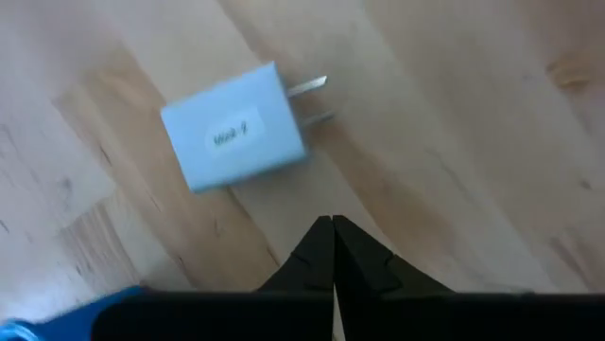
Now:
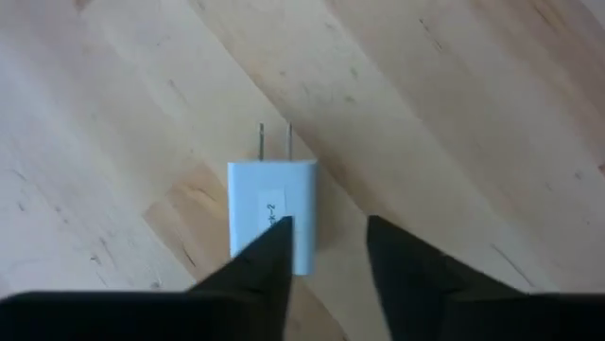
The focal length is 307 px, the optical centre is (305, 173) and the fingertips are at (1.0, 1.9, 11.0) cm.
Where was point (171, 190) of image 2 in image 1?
[87, 75]
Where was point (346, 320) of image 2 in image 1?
[273, 231]
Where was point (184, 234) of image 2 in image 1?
[99, 125]
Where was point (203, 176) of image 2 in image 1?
[123, 61]
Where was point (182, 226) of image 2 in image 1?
[98, 117]
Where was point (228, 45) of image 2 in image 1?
out of view
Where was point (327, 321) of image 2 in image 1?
[252, 231]
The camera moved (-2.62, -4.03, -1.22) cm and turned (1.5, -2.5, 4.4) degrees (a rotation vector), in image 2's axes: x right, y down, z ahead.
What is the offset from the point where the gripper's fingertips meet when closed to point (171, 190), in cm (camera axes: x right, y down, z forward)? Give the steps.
Match in image 1: (87, 75)
Lens distortion: small
Corrected for the turn = (87, 75) rotated by (-1.5, 2.5, -4.4) degrees = (102, 102)
Shift in y = 102 - 190 = -88 px
Pixels from centre = 102 - 173 = -71 px
Depth = (focal length · move down - pixels from centre · move ahead) / shift = (307 · (-4.03) - (-71) · (-1.22)) / (-88) = (-1237.21 - 86.62) / (-88) = -1323.83 / (-88) = 15.0 cm
Right of the camera = (x - centre x) · depth / focal length = (171 - 305) · 15.0 / 307 = -6.5 cm
Down from the camera = (y - centre y) · depth / focal length = (190 - 173) · 15.0 / 307 = 0.8 cm
From the fingertips = (right, down, depth) - fingertips = (-6.5, 0.8, 15.0) - (1.0, 1.9, 11.0) = (-7.5, -1.1, 4.0) cm
Between the fingers? no
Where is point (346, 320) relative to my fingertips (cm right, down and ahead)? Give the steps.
Match in image 1: (273, 231)
Lens distortion: small
Corrected for the turn = (273, 231) rotated by (-1.5, 2.5, -4.4) degrees = (291, 241)
Shift in y = 241 - 320 = -79 px
Pixels from centre = 241 - 173 = 68 px
Depth = (focal length · move down - pixels from centre · move ahead) / shift = (307 · (-4.03) - 68 · (-1.22)) / (-79) = (-1237.21 - (-82.96)) / (-79) = -1154.25 / (-79) = 14.6 cm
Right of the camera = (x - centre x) · depth / focal length = (346 - 305) · 14.6 / 307 = 1.9 cm
Down from the camera = (y - centre y) · depth / focal length = (320 - 173) · 14.6 / 307 = 7.0 cm
From the fingertips = (right, down, depth) - fingertips = (1.9, 7.0, 14.6) - (1.0, 1.9, 11.0) = (0.9, 5.1, 3.6) cm
Between the fingers? no
